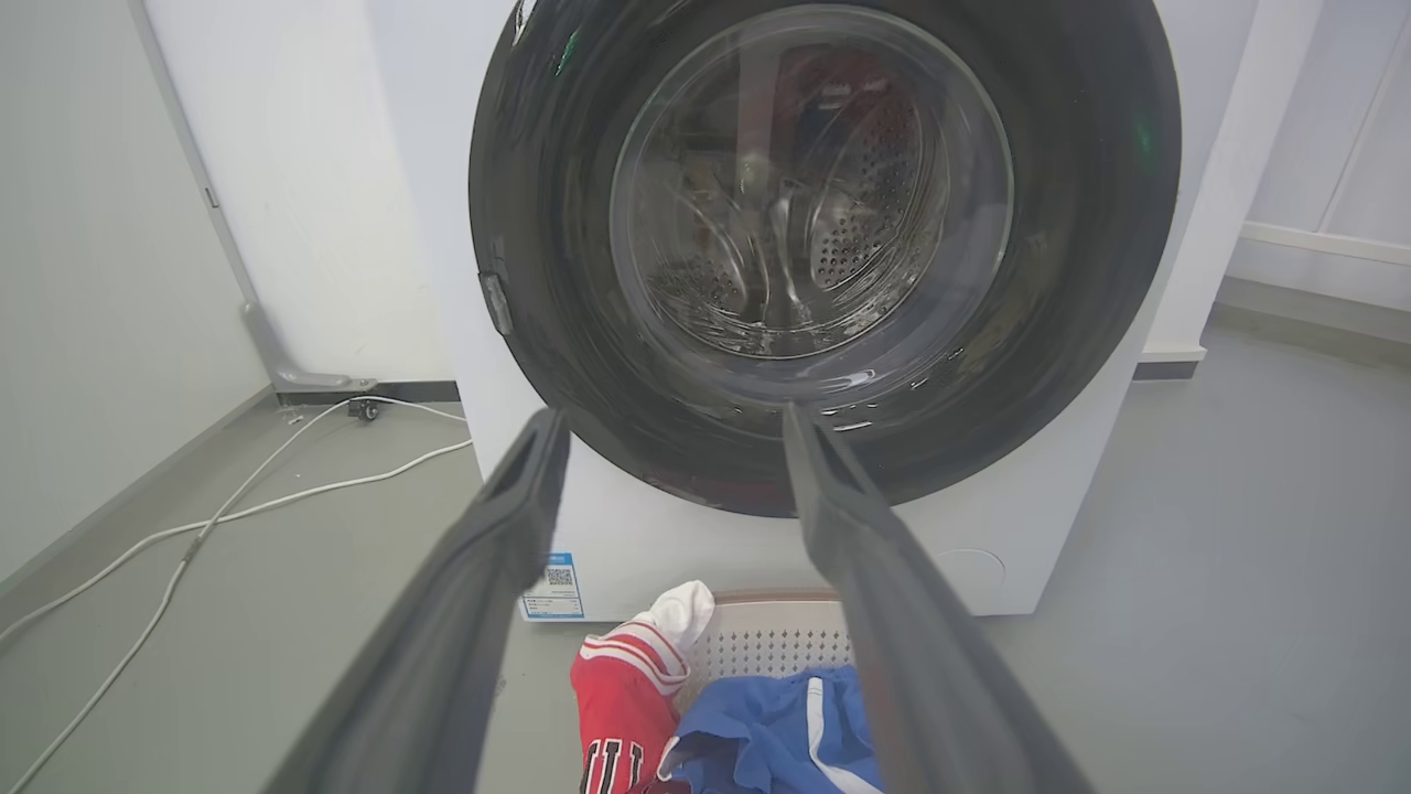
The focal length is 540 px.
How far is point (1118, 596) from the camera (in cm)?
67.6
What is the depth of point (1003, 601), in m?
0.618
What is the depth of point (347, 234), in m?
1.007
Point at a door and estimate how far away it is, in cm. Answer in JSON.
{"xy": [550, 221], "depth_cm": 39.6}
